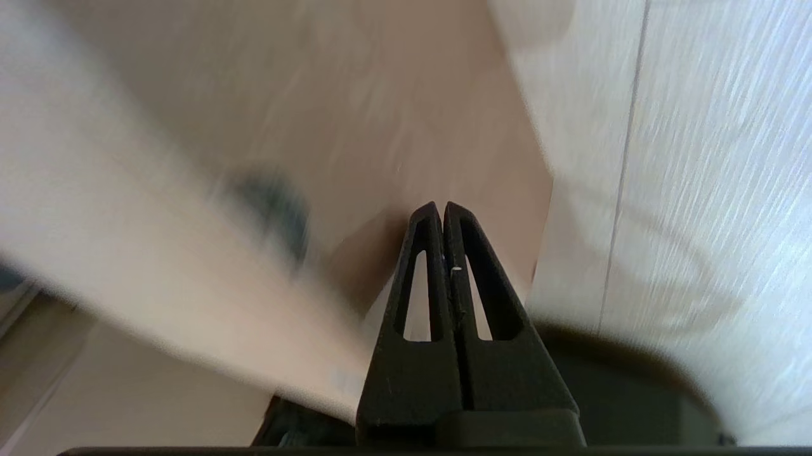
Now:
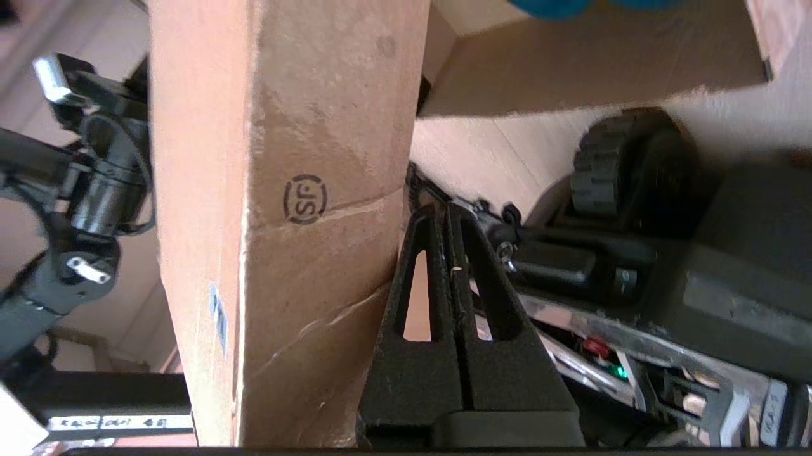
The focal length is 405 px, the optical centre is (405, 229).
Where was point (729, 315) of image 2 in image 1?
out of view
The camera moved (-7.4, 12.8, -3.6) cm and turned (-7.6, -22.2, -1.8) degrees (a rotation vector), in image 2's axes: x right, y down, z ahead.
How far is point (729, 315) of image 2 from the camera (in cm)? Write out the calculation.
Same point in image 1: out of view, so can't triangulate
Estimated depth ≈ 29.4 cm
